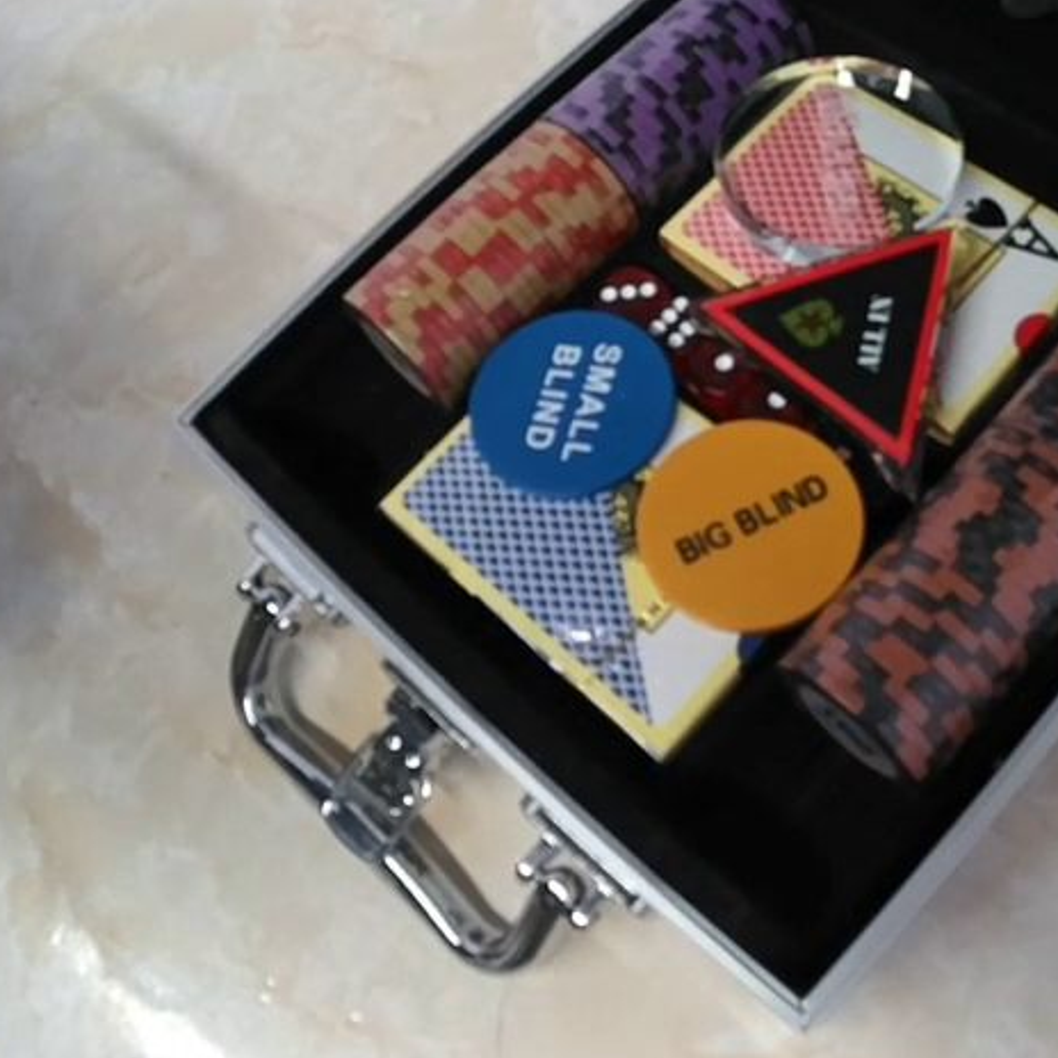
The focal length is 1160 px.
For a two-finger grasp, how wide is the orange Big Blind disc seen at (751,518)? -> 4.8 centimeters
I'm wondering how far the orange Big Blind disc seen at (751,518) is from the red-black triangle marker seen at (849,329). -> 4.9 centimeters
How far off is the orange Big Blind disc seen at (751,518) from whoever took this picture? -> 24.7 centimeters
